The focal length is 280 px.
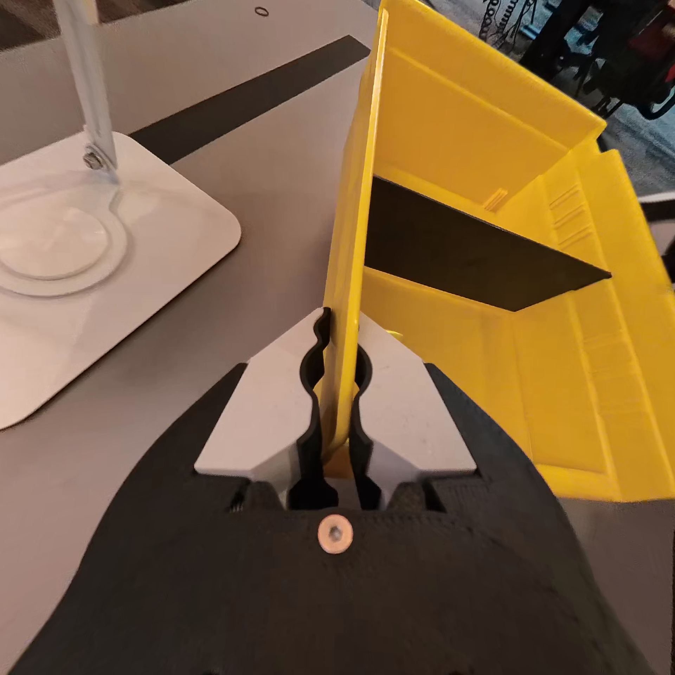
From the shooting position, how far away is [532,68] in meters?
1.23

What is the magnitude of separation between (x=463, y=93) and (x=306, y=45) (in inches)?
11.79

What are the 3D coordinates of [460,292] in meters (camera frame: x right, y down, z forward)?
(0.104, -0.038, 0.239)

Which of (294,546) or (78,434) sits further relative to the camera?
(78,434)

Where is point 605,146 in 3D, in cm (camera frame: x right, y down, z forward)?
(205.0, -146.2, 216.2)

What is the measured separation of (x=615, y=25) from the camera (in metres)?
1.36

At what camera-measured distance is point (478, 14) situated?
2457 mm

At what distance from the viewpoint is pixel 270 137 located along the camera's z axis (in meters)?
0.31

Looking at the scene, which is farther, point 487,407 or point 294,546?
point 487,407

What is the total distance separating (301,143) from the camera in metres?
0.32

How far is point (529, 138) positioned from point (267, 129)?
0.854ft

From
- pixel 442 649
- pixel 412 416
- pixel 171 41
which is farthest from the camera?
pixel 171 41

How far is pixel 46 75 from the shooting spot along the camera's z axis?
26.4cm

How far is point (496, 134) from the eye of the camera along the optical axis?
0.25 meters

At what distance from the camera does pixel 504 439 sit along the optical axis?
0.07 m

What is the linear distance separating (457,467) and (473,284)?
19.8 centimetres

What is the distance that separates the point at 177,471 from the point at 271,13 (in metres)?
0.59
